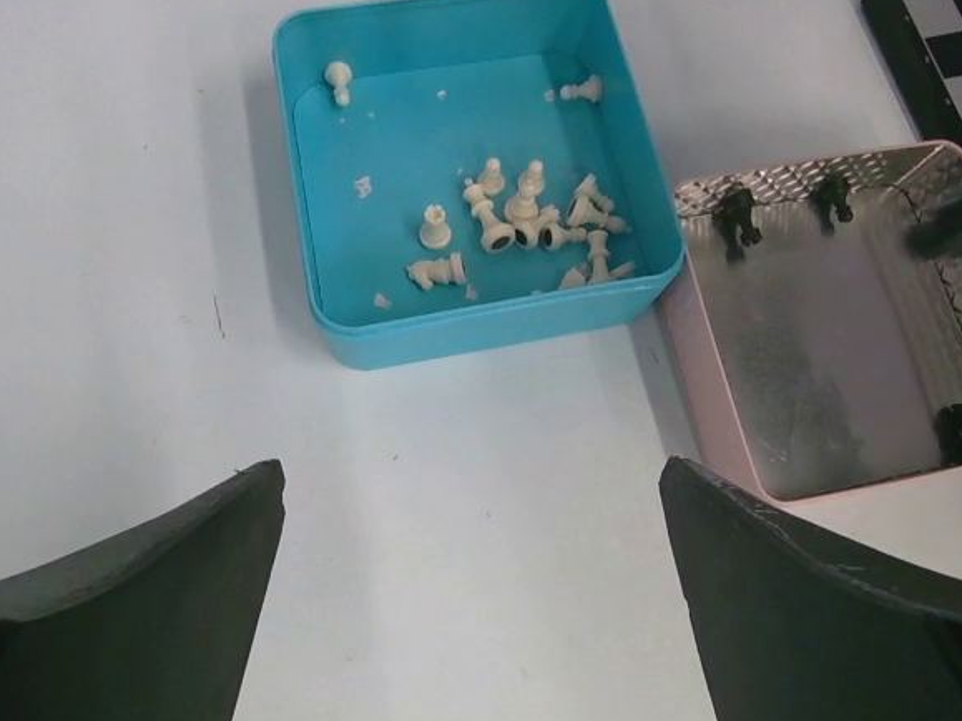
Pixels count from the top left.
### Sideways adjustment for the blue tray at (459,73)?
1.0 centimetres to the left

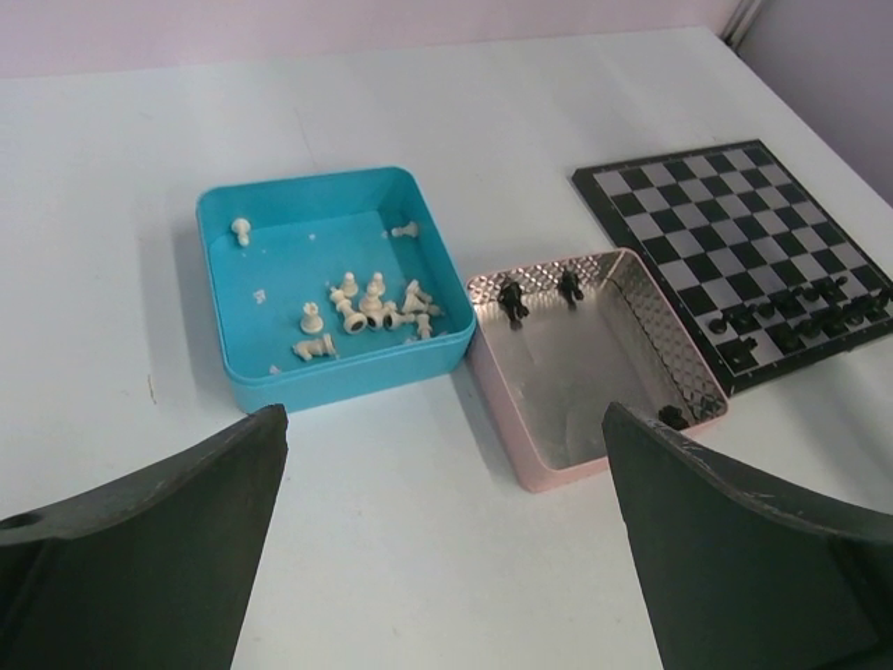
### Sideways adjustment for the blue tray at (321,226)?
11.7 centimetres to the left

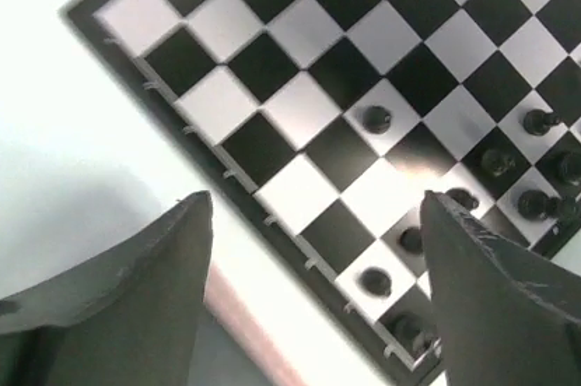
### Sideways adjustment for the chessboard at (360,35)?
2.3 centimetres to the right

